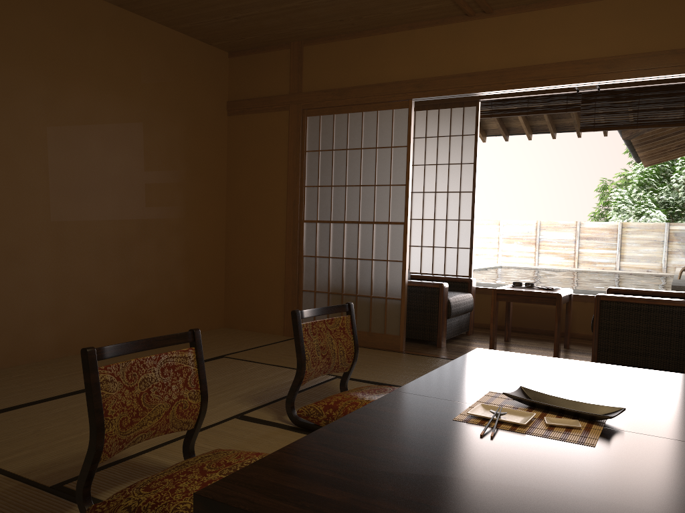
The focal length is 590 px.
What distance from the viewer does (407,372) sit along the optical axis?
12.9 feet

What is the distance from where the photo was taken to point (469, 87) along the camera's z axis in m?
4.25

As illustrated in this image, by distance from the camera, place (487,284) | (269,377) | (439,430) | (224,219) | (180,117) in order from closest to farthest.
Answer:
1. (439,430)
2. (269,377)
3. (180,117)
4. (224,219)
5. (487,284)

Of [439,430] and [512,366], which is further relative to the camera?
[512,366]

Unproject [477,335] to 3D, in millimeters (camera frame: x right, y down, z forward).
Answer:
(1245, 623, 5478)

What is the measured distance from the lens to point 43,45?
151 inches

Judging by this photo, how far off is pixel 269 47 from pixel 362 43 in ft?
2.97

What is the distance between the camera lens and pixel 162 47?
4.67m

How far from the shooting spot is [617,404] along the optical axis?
6.62 feet

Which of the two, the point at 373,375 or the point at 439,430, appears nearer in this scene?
the point at 439,430

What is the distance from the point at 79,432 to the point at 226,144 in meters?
3.34

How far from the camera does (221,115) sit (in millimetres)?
5310

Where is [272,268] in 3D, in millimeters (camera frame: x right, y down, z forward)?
(-612, 4, 5191)

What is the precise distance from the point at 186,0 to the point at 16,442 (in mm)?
3102

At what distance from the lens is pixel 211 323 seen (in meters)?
5.35

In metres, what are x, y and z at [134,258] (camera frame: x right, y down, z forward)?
(-1.60, -0.08, 4.55)

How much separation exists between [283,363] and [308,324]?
1.35 metres

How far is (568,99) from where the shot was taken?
5569mm

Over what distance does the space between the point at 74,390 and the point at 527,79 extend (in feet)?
11.3

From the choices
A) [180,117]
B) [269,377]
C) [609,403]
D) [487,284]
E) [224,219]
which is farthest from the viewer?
[487,284]

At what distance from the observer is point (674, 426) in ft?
5.89

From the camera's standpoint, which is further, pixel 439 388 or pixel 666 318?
pixel 666 318

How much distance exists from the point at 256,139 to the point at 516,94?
2.55m
